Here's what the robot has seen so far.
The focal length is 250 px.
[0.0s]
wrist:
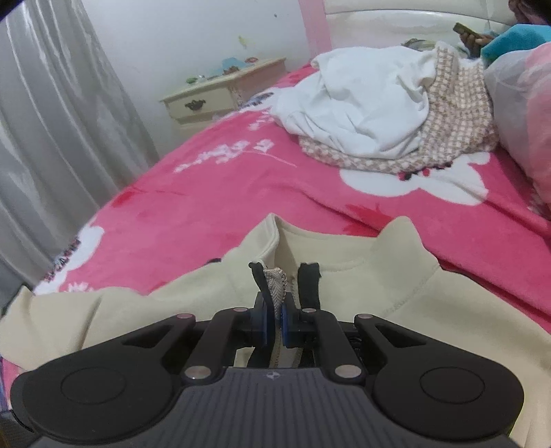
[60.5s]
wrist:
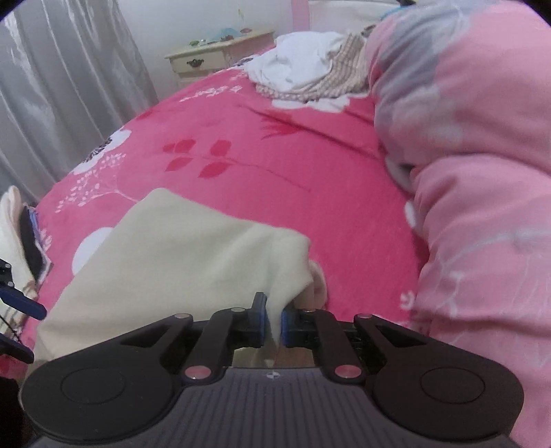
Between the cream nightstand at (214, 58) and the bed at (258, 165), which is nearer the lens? The bed is the nearer one.
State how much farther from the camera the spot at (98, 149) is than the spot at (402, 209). Around 292 millimeters deeper.
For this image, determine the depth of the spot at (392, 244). The depth is 260 millimeters.
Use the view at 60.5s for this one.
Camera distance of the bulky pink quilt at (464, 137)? Roughly 138 millimeters from the viewpoint.
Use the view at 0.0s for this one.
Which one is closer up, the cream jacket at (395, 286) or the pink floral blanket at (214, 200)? The cream jacket, it seems.
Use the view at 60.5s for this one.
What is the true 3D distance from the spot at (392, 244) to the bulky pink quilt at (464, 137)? About 147 millimeters apart.
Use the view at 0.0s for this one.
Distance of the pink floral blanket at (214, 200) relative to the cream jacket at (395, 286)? ~264 millimeters
